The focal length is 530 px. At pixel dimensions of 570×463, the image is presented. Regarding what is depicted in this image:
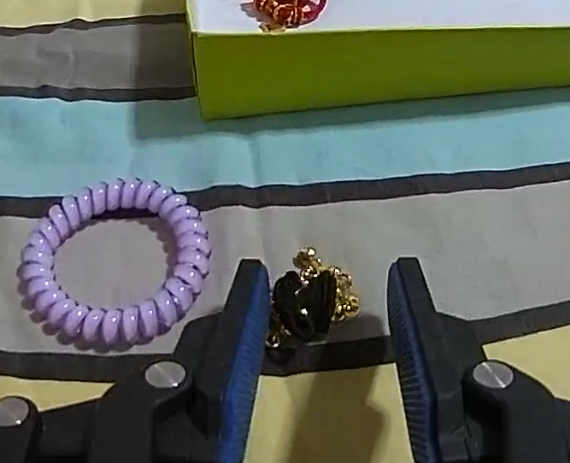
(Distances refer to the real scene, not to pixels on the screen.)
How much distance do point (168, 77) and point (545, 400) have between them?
0.548 feet

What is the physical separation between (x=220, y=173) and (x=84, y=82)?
0.072 m

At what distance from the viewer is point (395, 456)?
0.116 m

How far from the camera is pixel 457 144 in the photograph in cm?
17.1

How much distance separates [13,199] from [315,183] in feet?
0.320

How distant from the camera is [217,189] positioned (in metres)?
0.159

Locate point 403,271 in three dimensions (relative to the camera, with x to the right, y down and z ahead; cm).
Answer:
(2.6, 0.9, 11.4)

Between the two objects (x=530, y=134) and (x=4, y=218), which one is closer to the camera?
(x=4, y=218)

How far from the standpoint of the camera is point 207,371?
87 millimetres

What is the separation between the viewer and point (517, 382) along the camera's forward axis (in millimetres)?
77

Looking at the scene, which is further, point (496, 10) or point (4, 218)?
point (496, 10)

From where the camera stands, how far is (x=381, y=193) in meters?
0.160

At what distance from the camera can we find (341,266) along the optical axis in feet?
0.477

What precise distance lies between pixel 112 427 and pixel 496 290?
0.109 meters

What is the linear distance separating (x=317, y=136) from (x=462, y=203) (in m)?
0.052

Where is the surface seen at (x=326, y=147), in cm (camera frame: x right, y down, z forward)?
(1.3, -2.7, 16.9)

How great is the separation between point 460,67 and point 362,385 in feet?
0.371

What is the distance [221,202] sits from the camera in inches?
6.16

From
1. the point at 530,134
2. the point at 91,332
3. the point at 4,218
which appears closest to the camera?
the point at 91,332

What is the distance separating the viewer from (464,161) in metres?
0.168

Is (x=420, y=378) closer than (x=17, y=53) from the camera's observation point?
Yes

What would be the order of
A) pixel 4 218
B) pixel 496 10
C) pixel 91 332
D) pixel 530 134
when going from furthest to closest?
pixel 496 10 > pixel 530 134 > pixel 4 218 > pixel 91 332

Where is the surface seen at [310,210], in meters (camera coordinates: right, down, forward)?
(0.008, -0.006, 0.156)
